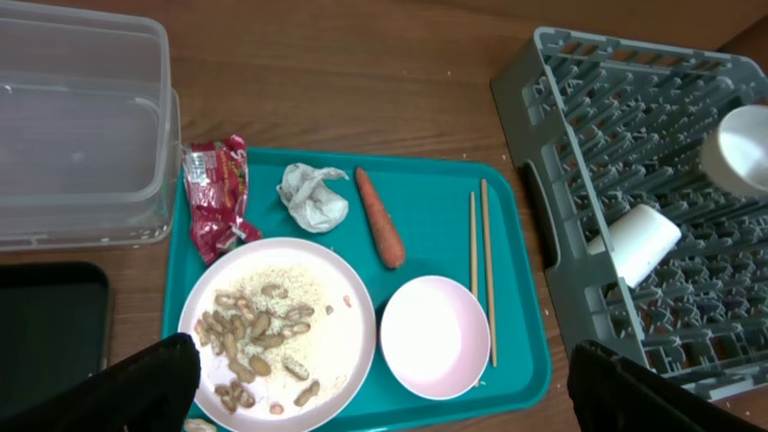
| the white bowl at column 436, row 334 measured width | 11.4 cm |
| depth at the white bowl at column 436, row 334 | 43.1 cm |
